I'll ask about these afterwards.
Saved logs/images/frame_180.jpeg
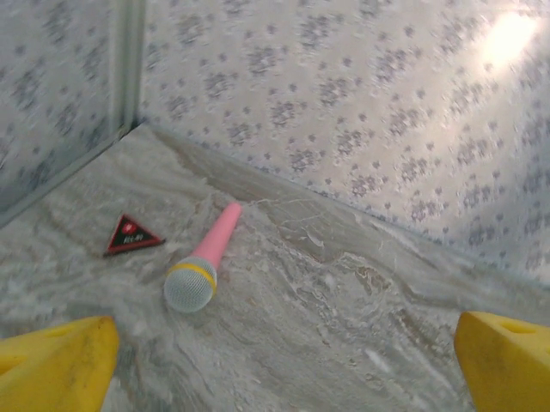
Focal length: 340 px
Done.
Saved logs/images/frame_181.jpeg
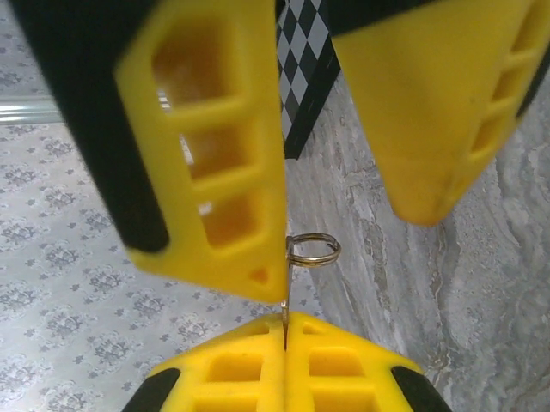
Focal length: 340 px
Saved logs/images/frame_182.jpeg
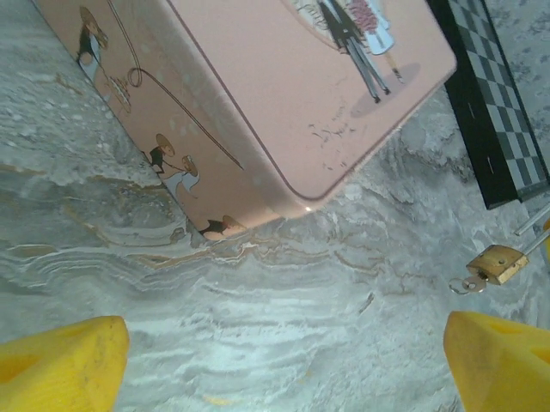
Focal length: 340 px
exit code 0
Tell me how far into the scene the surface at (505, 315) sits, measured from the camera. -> 414 millimeters
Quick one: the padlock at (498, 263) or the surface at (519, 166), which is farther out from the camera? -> The surface at (519, 166)
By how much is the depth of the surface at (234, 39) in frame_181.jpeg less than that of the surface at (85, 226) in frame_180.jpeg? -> 350 millimeters
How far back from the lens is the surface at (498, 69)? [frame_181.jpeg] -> 67 millimeters
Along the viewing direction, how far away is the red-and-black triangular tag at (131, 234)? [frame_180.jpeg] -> 392 millimeters
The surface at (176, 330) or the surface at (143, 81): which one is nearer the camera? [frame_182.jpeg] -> The surface at (143, 81)
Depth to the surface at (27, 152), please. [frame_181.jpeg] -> 654 millimeters
